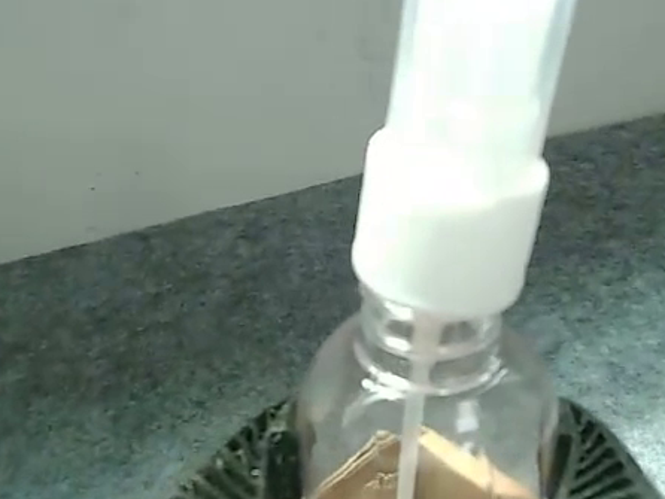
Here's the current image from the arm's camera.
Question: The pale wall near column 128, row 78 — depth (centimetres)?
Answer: approx. 24.7 centimetres

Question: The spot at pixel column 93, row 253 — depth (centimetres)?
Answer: approx. 27.2 centimetres

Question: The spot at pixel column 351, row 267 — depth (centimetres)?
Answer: approx. 25.5 centimetres

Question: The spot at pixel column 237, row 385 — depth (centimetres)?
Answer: approx. 21.9 centimetres

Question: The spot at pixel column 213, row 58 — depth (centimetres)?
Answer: approx. 25.0 centimetres

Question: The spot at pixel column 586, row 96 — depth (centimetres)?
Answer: approx. 30.5 centimetres

